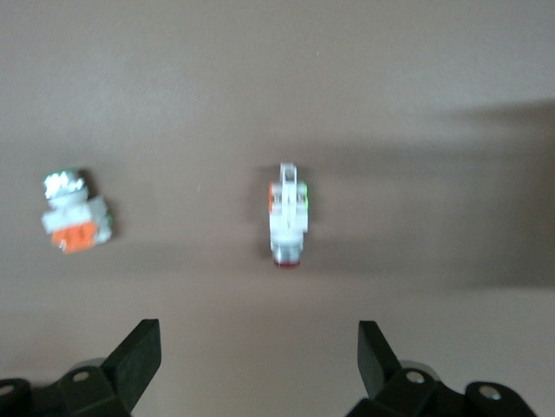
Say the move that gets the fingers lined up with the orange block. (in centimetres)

15.2 to the left, then 4.7 up

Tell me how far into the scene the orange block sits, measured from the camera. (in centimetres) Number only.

26.6

